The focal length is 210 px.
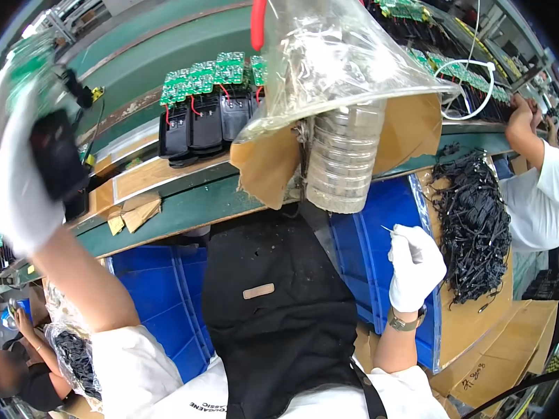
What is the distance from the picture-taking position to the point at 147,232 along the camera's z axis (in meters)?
0.32

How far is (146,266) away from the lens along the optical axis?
48.8 cm

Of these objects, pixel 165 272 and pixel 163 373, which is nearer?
pixel 163 373

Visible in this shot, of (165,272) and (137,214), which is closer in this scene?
(137,214)

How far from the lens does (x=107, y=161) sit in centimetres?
28.3

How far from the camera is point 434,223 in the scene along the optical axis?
0.35 meters

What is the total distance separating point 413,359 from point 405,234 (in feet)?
0.92

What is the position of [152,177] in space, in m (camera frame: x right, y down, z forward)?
(-0.191, -0.052, 0.280)

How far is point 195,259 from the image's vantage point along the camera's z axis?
0.79 metres

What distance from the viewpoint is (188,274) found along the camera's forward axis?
71.6 centimetres

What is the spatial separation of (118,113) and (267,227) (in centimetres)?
45.8

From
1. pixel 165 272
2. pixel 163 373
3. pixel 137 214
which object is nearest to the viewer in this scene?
pixel 163 373

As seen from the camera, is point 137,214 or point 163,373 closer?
point 163,373

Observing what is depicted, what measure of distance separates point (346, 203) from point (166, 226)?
0.938 ft

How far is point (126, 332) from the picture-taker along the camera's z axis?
0.632ft

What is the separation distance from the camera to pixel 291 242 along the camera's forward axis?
0.48 meters

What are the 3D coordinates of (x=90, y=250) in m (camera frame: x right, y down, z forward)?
(-0.380, 0.074, 0.298)

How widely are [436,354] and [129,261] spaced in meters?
0.76

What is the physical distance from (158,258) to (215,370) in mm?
422

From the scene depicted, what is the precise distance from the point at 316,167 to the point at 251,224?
0.883 feet

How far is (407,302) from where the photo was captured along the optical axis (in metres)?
0.22

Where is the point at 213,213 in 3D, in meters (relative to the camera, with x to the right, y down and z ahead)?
(-0.105, 0.005, 0.330)

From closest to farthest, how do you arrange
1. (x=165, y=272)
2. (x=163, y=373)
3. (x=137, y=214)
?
(x=163, y=373), (x=137, y=214), (x=165, y=272)
